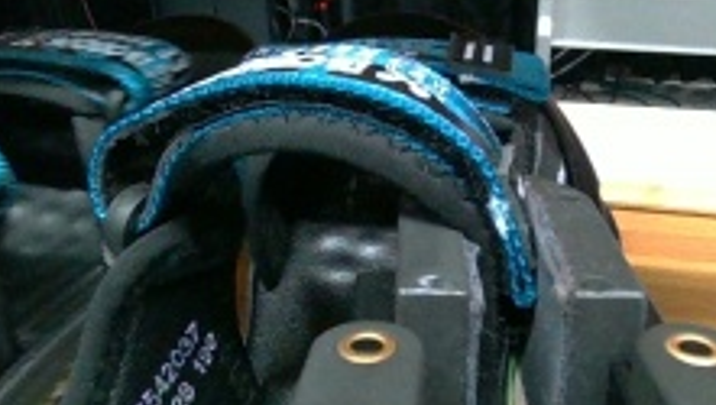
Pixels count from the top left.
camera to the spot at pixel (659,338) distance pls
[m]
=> roughly 0.068 m
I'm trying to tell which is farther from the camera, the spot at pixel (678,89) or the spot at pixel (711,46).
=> the spot at pixel (678,89)
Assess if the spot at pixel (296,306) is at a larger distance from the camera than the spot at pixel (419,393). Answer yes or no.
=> yes
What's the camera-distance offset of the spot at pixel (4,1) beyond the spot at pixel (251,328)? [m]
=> roughly 1.472 m
